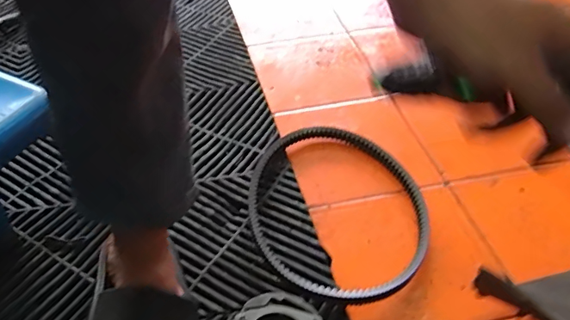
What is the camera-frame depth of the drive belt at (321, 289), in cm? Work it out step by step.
Edge pixels: (247, 215), (428, 215)
Actual size across the line of sight ≈ 23.3 cm
Apparent size = 428 - 247 = 181 px
Focal length ≈ 480 px
Depth = focal length × actual size / apparent size = 480 × 23.3 / 181 = 61.8 cm
